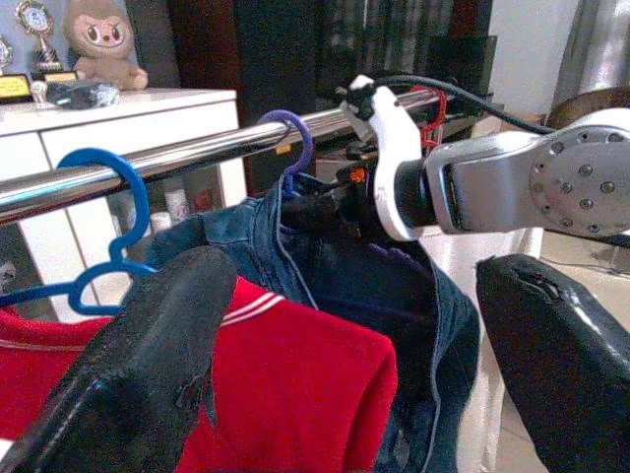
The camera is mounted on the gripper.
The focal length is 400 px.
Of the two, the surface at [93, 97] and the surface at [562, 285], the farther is the surface at [93, 97].
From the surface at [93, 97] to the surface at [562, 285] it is 80.3 cm.
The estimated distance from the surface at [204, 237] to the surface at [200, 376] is 27.6 cm.
